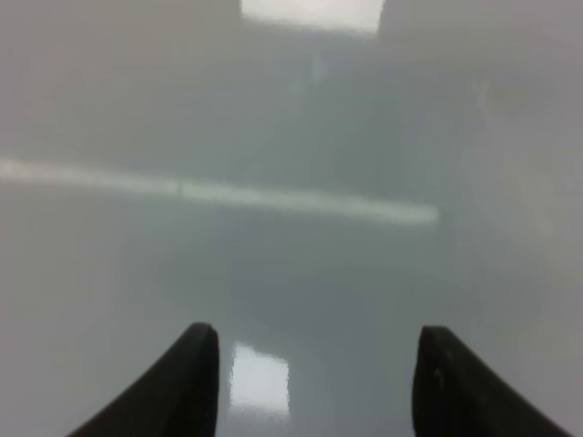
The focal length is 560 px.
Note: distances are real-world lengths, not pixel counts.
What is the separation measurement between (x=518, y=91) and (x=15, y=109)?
320 millimetres

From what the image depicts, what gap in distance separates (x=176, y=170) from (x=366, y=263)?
135 mm

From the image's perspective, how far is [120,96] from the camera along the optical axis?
1.196 feet

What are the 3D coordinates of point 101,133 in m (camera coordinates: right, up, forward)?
(-0.122, 0.055, 0.365)

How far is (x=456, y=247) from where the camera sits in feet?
1.158

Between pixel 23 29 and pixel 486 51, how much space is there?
29.5 cm

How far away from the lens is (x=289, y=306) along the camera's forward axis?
0.355 metres

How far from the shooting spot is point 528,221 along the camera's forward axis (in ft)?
1.160

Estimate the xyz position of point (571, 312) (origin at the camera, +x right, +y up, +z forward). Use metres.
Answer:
(0.173, -0.058, 0.349)

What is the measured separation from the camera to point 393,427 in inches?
13.65

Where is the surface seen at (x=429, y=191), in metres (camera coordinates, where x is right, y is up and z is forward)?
(0.087, 0.017, 0.354)

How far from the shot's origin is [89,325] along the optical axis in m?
0.358

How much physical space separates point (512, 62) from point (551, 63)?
24mm

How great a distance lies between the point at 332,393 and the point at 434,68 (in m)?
0.215

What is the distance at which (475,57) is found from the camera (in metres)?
0.358

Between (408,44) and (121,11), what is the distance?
0.603 ft

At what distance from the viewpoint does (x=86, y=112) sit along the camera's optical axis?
36.5cm

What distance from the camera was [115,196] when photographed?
36.3 cm
